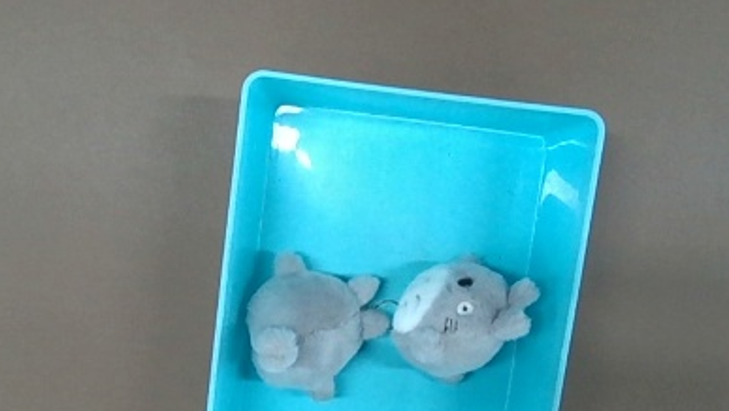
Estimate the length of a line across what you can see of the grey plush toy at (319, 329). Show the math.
True size ≈ 8.9 cm
Edge pixels: (249, 307), (361, 343)
Size in the image = √((361 − 249)² + (343 − 307)²) = 118 px
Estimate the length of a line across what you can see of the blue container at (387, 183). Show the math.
True size ≈ 24.6 cm
Edge pixels: (221, 298), (569, 340)
Size in the image = √((569 − 221)² + (340 − 298)²) = 351 px
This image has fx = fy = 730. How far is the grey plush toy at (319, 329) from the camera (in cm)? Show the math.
Distance = focal length × true size ÷ size in the image = 730 × 8.9 ÷ 118 = 55.1 cm
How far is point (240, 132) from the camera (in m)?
0.49
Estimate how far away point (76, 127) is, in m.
0.59
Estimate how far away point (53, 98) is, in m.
0.59
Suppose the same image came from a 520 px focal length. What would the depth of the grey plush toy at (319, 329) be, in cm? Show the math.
Distance = focal length × true size ÷ size in the image = 520 × 8.9 ÷ 118 = 39.2 cm
